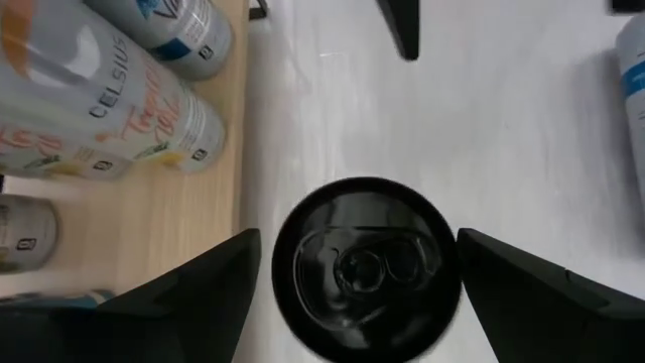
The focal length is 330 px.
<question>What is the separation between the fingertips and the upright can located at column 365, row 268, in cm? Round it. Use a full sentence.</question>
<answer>Measured at the fingertips, my distance to the upright can located at column 365, row 268 is 2cm.</answer>
